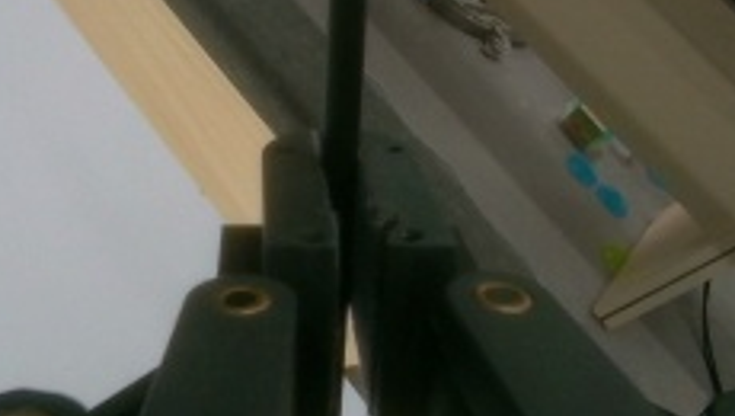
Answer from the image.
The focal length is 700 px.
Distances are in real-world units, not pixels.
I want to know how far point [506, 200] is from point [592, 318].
1 foot
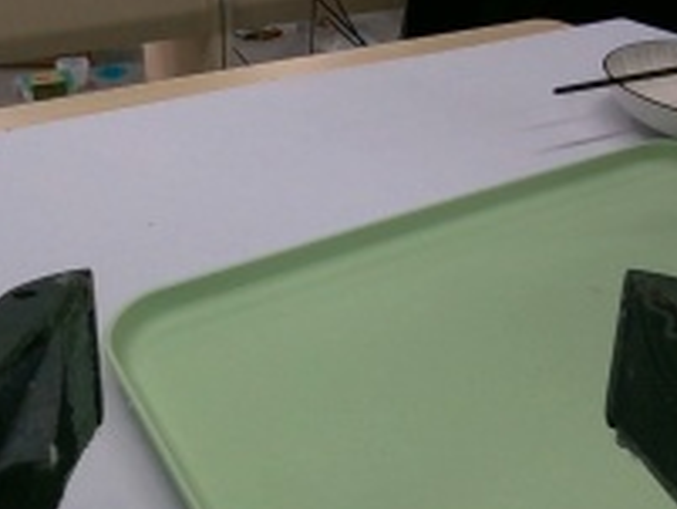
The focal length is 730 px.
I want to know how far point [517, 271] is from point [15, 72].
6 feet
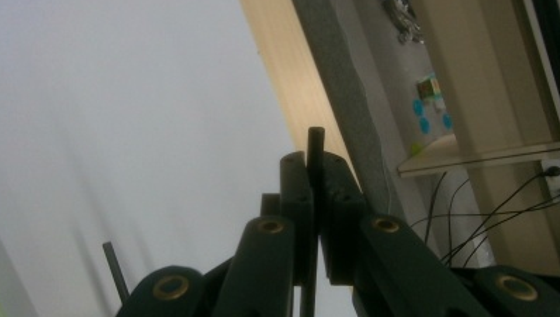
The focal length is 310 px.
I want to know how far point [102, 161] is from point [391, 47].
6 feet
